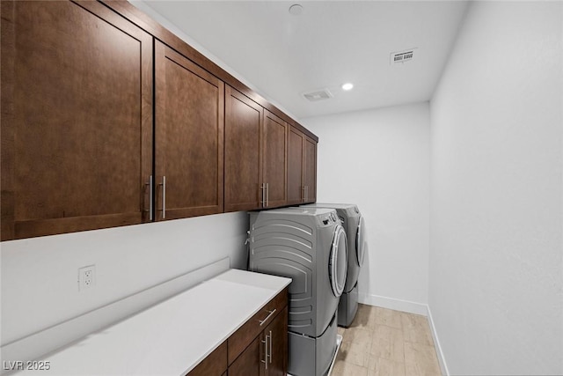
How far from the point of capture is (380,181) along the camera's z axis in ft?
11.1

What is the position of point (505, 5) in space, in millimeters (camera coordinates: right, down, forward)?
(960, -781, 1050)

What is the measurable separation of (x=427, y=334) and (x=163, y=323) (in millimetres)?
2812

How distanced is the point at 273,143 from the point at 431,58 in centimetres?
153

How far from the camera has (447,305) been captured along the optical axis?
2008 mm

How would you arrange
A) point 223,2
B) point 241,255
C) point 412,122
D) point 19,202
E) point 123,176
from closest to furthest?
1. point 19,202
2. point 123,176
3. point 223,2
4. point 241,255
5. point 412,122

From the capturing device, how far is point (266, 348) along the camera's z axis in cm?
159

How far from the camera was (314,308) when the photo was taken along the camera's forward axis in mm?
1895

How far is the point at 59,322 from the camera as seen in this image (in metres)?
1.10

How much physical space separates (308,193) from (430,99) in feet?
6.21

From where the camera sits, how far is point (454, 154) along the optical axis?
6.04 ft

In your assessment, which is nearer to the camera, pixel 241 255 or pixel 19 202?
pixel 19 202

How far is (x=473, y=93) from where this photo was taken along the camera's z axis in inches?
56.5

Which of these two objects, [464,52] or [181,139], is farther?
[464,52]

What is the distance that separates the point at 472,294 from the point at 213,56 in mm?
2524

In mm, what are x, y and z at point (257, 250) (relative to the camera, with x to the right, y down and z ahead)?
(-211, 546, 2141)

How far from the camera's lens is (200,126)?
1.42 meters

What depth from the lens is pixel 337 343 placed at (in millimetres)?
2467

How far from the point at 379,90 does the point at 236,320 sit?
2.68 m

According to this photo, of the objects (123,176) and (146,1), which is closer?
(123,176)

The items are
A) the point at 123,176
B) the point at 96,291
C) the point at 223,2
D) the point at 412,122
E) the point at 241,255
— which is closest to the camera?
the point at 123,176

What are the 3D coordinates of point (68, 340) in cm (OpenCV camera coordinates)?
(-98, 70, 112)

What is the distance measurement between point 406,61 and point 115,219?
2.44 m
